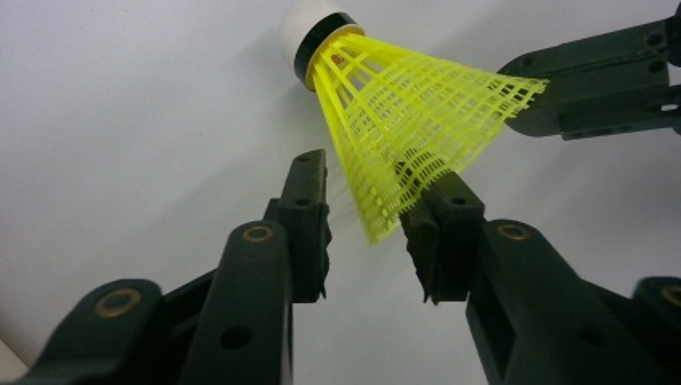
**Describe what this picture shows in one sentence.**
A shuttlecock with a mesh skirt is by the jaws of a robot gripper, above a plain pale surface, with another dark gripper-like part reaching in from the right.

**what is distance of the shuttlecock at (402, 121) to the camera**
Approximately 9.2 cm.

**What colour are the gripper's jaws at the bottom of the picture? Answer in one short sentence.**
The gripper's jaws are black.

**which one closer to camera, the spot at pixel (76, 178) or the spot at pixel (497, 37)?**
The spot at pixel (76, 178).

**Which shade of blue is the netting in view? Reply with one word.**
Yellow

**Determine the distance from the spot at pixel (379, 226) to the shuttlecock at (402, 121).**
Approximately 2.8 cm.

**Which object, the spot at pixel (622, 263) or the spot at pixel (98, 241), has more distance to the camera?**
The spot at pixel (622, 263).

